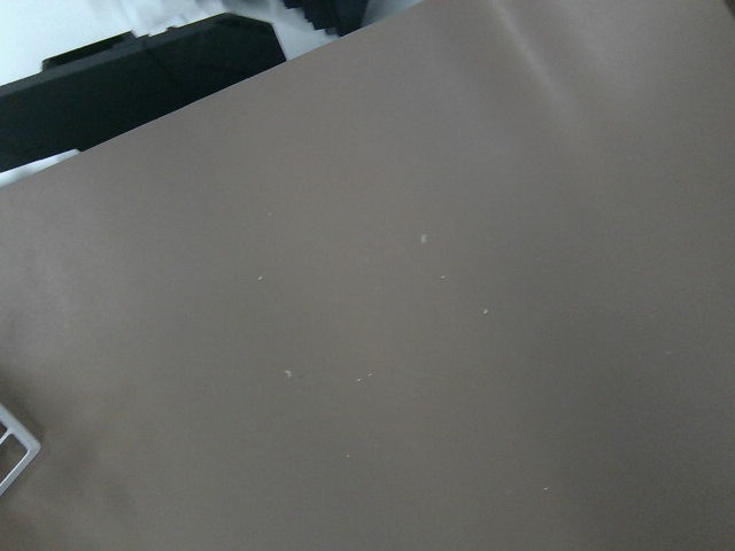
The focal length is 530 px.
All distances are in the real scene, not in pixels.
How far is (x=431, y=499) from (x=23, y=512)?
0.348 meters

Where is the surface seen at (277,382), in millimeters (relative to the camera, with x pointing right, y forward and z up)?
(-77, 454, -89)

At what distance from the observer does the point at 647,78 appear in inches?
18.29

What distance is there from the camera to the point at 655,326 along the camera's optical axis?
0.439 m

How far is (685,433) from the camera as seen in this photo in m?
0.427

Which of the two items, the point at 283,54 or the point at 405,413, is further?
the point at 283,54

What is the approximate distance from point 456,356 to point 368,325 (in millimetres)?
78

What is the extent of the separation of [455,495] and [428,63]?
1.222 ft

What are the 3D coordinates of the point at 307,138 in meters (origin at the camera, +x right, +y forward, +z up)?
(-0.055, 0.479, 0.126)

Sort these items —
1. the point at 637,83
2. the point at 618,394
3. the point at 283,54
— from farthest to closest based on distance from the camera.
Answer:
the point at 283,54 > the point at 637,83 > the point at 618,394

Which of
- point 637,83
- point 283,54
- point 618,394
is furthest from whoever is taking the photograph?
point 283,54

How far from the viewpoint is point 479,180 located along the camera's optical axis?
463 millimetres

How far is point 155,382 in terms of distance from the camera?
1.512ft

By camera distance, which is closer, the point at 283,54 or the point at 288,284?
the point at 288,284

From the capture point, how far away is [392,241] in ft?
1.515

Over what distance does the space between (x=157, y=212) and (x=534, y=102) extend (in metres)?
0.348

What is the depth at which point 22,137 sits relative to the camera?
0.518 metres

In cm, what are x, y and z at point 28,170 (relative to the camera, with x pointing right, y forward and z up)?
(-36.2, 56.8, 11.5)

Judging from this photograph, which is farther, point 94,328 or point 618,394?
point 94,328

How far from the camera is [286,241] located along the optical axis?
0.468 metres

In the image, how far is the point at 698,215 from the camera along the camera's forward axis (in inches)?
17.61

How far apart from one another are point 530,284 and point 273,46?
0.318 metres

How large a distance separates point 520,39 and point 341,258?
25.3cm
